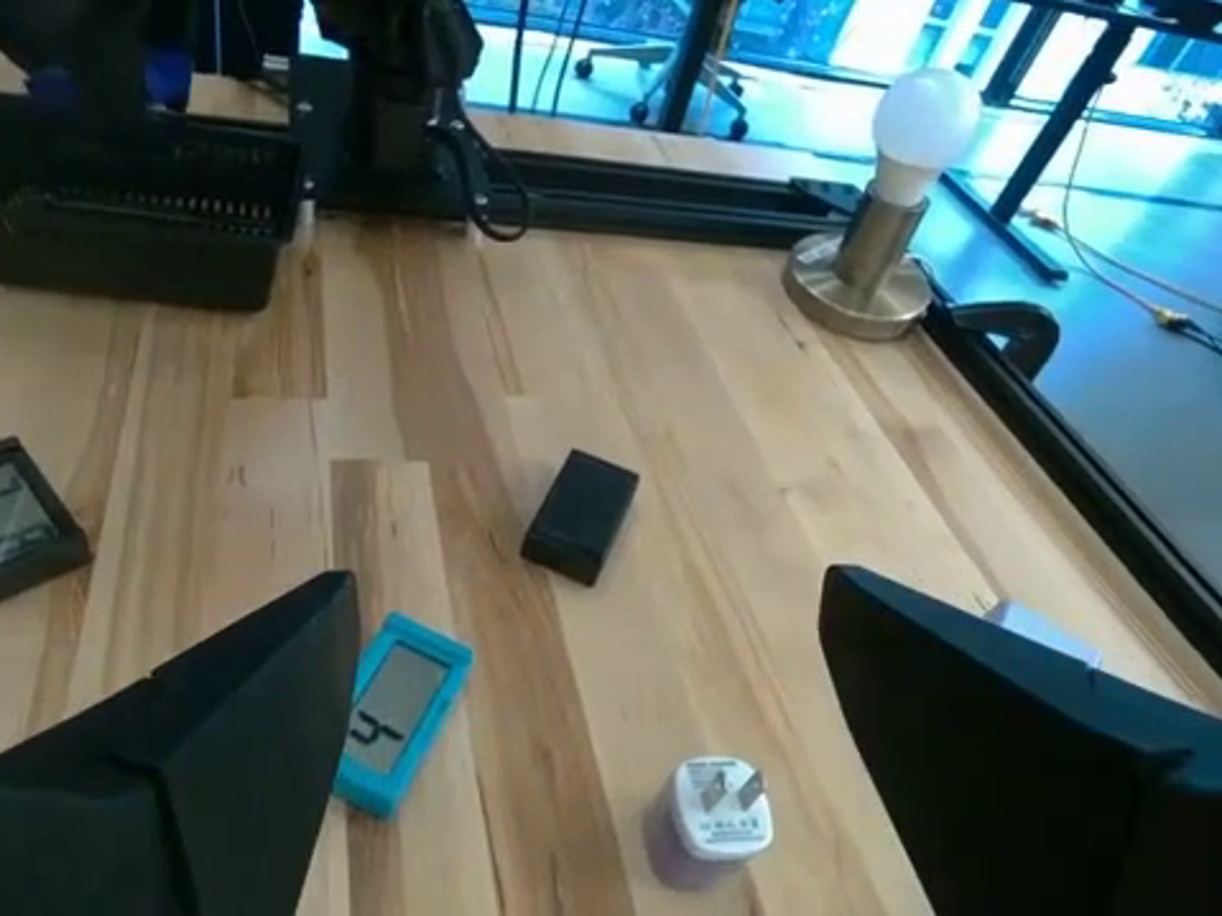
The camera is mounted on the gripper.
For the black block versus the white plug cube, closer to the camera is the white plug cube.
To grasp the white plug cube, the gripper must open about 3 cm.
The black block is roughly 4 cm across.
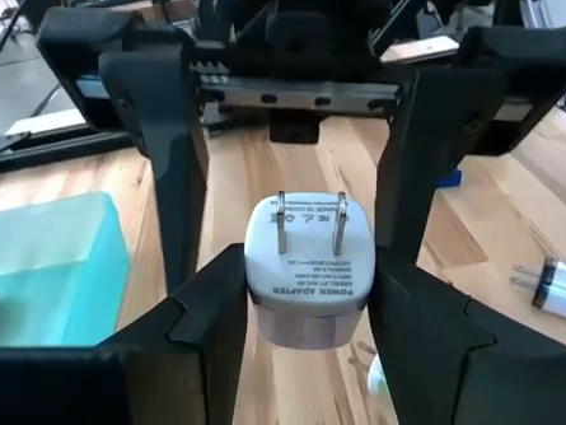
To grasp the white power adapter, the gripper must open about 3 cm.
